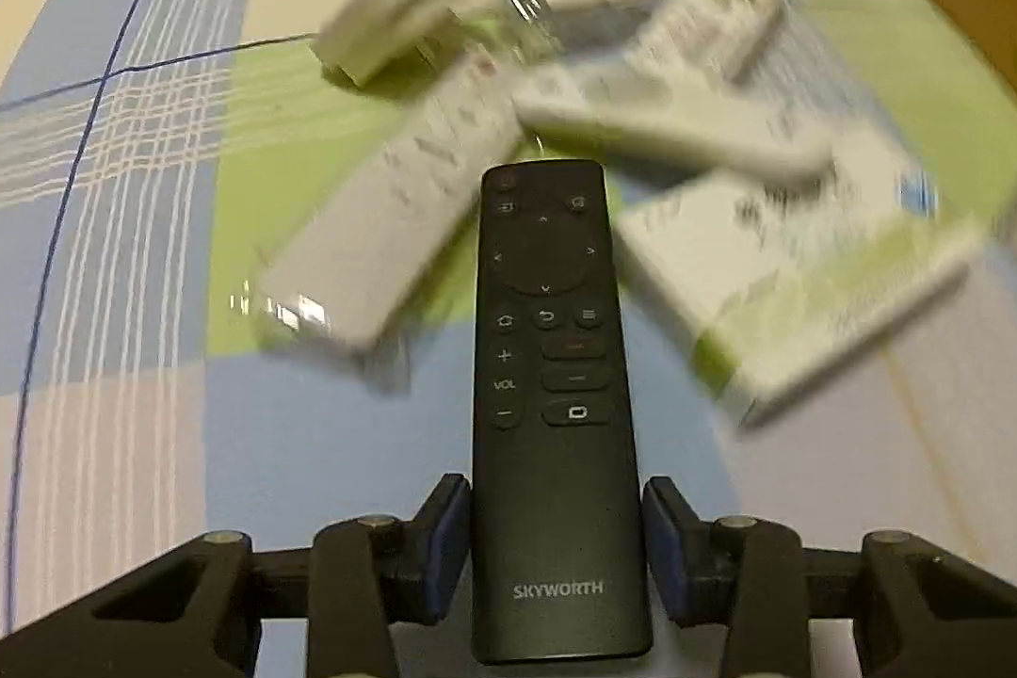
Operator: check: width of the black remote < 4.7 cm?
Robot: Yes
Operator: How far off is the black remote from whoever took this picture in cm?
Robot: 14.3
